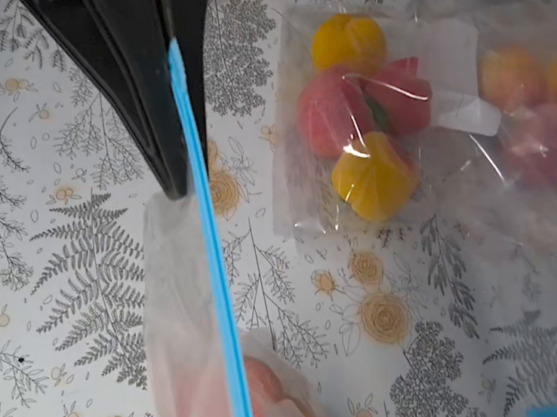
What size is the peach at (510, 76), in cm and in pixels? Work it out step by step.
Actual size ≈ 5.8 cm
Edges: (502, 47), (519, 110)
Size in pixels = √((519 - 502)² + (110 - 47)²) = 65 px
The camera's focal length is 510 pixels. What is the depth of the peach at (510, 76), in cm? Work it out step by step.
Depth = focal length × actual size / size in pixels = 510 × 5.8 / 65 = 45.5 cm
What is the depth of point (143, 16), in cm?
11.6
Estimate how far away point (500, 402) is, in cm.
39.2
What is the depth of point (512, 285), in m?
0.43
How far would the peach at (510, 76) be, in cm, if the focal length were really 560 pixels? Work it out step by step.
Depth = focal length × actual size / size in pixels = 560 × 5.8 / 65 = 50.0 cm
